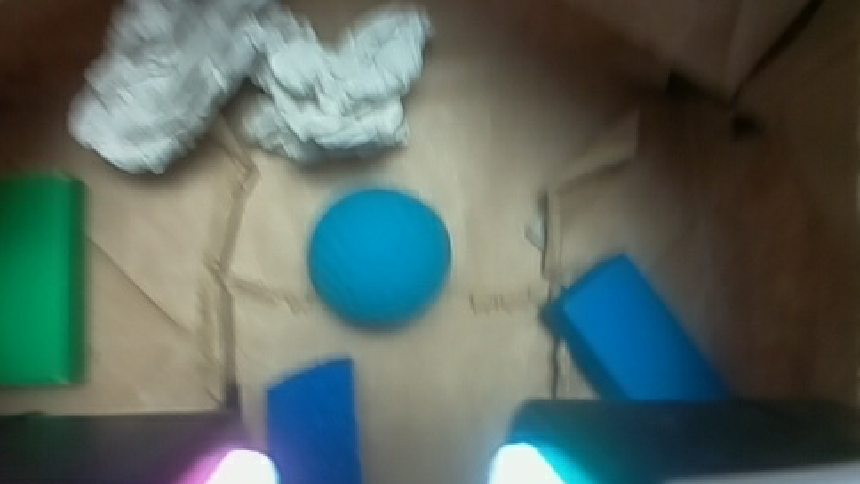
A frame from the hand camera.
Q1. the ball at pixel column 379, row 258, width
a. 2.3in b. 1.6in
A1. b

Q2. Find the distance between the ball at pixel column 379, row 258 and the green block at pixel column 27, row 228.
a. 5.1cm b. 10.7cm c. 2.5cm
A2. b

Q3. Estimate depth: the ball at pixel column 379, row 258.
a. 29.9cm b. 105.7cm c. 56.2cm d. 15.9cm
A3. d

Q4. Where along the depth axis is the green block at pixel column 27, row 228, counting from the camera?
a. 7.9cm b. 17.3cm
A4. b

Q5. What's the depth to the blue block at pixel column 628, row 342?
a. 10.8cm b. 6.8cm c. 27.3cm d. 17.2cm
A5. d

